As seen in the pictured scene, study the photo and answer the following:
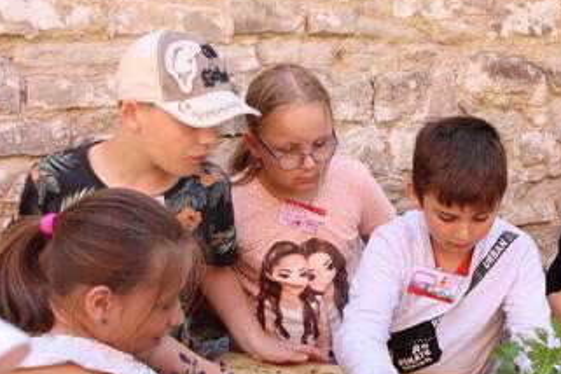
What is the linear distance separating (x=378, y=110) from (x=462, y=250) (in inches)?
64.9

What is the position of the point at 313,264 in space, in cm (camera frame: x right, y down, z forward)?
(12, 28, 359)

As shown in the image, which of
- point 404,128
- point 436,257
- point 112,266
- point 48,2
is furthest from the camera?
point 404,128

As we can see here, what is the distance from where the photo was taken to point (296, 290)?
358cm

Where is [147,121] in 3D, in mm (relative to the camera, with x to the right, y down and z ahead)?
(-411, -202, 3189)

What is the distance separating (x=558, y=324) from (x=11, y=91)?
225 centimetres

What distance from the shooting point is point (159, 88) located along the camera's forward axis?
3.16 metres

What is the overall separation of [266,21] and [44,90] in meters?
0.96

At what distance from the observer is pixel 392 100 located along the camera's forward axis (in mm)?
4633

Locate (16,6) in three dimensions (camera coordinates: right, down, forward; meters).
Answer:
(-0.93, -0.64, 3.69)

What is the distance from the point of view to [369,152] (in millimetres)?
4621

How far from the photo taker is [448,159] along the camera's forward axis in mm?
2907

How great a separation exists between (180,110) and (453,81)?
2.05 meters

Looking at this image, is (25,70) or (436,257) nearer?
(436,257)

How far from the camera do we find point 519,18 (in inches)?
194

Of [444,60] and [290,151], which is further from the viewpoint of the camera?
[444,60]

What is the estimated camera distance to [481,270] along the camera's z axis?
120 inches

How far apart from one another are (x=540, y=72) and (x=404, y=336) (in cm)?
241

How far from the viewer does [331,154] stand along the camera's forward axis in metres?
3.52

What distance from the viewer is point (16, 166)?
3.80m

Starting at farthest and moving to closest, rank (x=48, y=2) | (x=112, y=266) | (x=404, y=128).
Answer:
(x=404, y=128) → (x=48, y=2) → (x=112, y=266)

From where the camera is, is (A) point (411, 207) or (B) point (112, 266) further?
(A) point (411, 207)

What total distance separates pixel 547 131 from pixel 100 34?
8.02 feet
